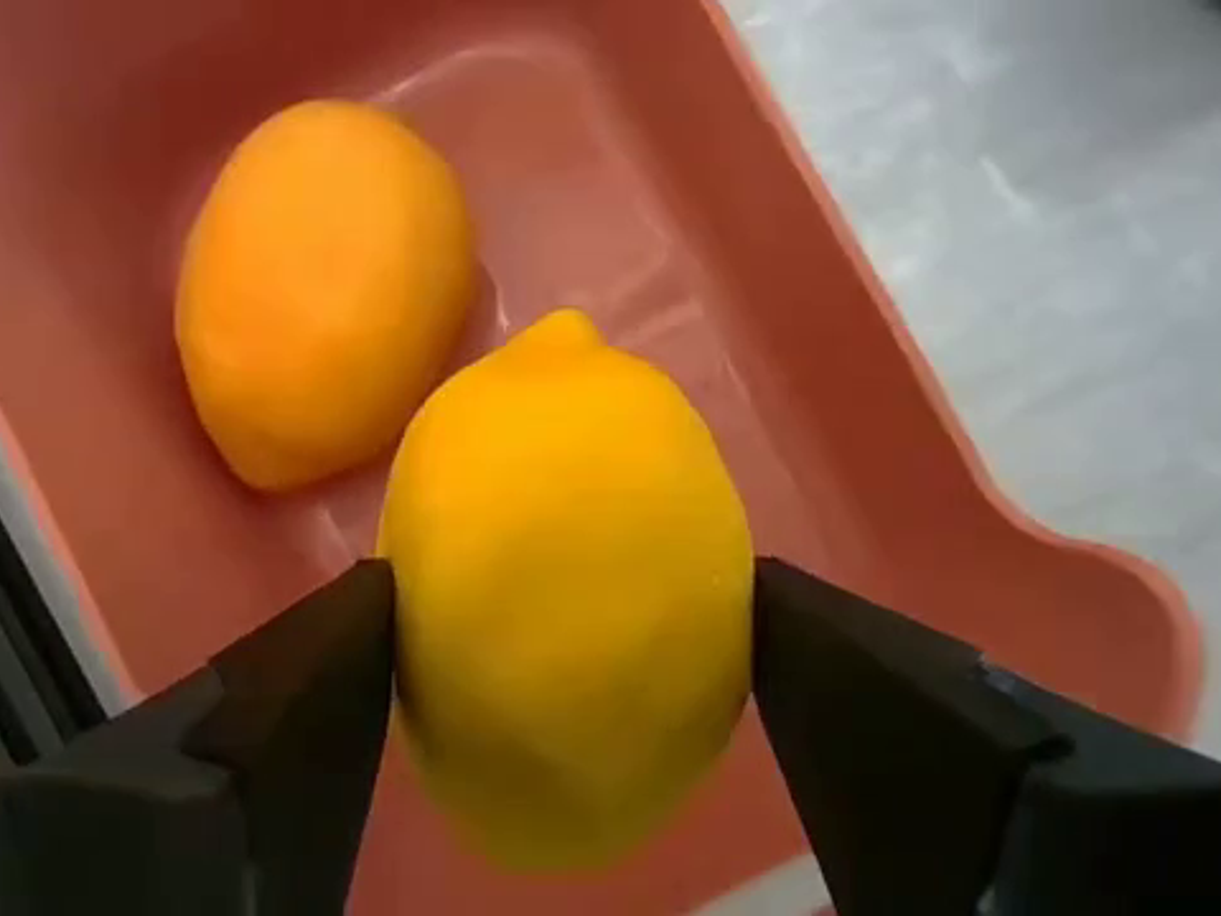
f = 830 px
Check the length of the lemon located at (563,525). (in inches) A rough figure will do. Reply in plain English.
I'd guess 3in.

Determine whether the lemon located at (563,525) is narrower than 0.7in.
no

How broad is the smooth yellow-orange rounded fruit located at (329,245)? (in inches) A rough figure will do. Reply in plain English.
About 2in.

